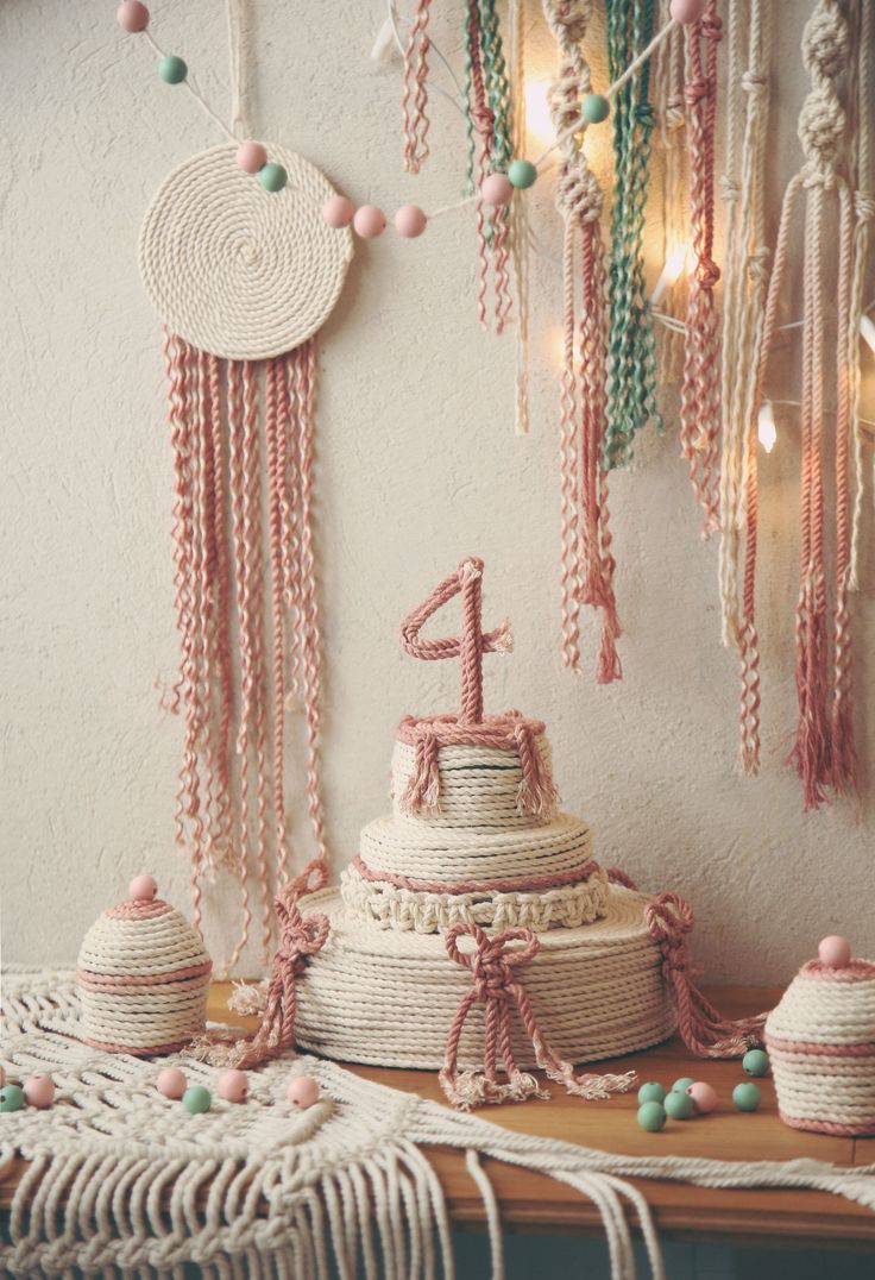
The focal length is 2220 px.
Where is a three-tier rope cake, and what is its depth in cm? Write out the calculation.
Location: (480, 908)
Edges: (438, 589), (507, 1096)
Size in the image = √((507 − 438)² + (1096 − 589)²) = 512 px
Real size ≈ 30.8 cm
Distance = focal length × real size ÷ size in the image = 2220 × 30.8 ÷ 512 = 133.5 cm
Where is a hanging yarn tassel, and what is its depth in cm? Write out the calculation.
Location: (212, 616)
Edges: (237, 959), (241, 365)
Size in the image = √((241 − 237)² + (959 − 365)²) = 594 px
Real size ≈ 40.6 cm
Distance = focal length × real size ÷ size in the image = 2220 × 40.6 ÷ 594 = 151.7 cm
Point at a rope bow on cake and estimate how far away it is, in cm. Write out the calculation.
Location: (498, 1027)
Edges: (461, 924), (536, 1096)
Size in the image = √((536 − 461)² + (1096 − 924)²) = 188 px
Real size ≈ 10.9 cm
Distance = focal length × real size ÷ size in the image = 2220 × 10.9 ÷ 188 = 128.7 cm
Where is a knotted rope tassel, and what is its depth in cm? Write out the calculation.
Location: (281, 979)
Edges: (241, 1068), (323, 866)
Size in the image = √((323 − 241)² + (1068 − 866)²) = 218 px
Real size ≈ 13.2 cm
Distance = focal length × real size ÷ size in the image = 2220 × 13.2 ÷ 218 = 134.4 cm
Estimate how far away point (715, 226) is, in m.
1.453
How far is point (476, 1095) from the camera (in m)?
1.258
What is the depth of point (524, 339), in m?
1.458
